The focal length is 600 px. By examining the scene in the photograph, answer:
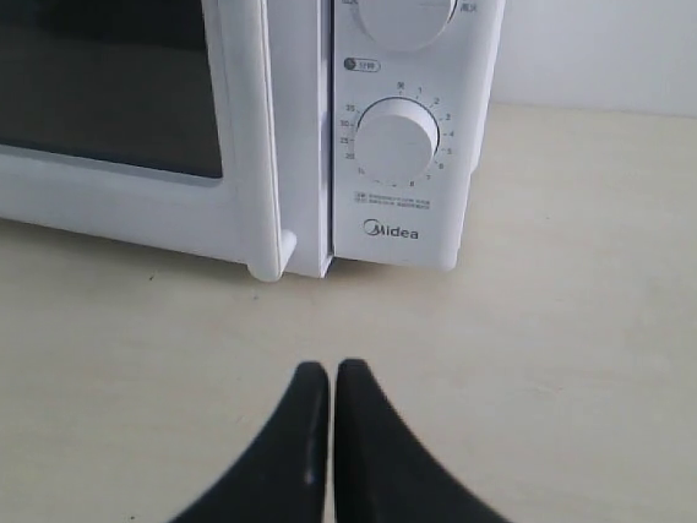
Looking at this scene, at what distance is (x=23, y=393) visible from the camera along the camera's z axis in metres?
0.335

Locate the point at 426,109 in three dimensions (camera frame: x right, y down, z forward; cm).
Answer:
(4.3, -8.3, 32.7)

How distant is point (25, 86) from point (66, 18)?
0.061 metres

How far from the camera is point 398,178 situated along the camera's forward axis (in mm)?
348

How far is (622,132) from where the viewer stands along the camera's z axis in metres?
0.602

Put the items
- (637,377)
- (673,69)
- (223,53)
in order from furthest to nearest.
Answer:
(673,69) > (637,377) > (223,53)

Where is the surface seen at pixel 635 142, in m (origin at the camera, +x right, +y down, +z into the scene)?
(0.274, -0.114, 0.585)

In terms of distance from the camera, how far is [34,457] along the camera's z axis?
0.303m

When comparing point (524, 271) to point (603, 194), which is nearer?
point (524, 271)

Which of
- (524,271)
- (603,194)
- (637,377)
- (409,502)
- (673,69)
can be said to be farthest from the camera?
(673,69)

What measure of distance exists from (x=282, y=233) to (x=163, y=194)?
77 millimetres

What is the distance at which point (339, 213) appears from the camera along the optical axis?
1.262ft

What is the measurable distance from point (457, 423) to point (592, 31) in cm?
45.5

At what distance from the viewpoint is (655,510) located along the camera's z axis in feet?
0.940

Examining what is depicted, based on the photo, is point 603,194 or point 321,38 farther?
point 603,194

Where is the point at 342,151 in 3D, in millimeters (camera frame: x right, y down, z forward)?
(-4, -65, 356)

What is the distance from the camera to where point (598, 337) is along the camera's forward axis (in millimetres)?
375

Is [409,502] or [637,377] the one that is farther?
[637,377]

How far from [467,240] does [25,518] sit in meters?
0.324

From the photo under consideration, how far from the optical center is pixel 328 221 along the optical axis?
1.289ft

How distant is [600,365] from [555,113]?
0.363 meters

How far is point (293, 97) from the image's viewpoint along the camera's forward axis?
1.063 feet

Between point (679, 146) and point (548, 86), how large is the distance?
0.141 metres
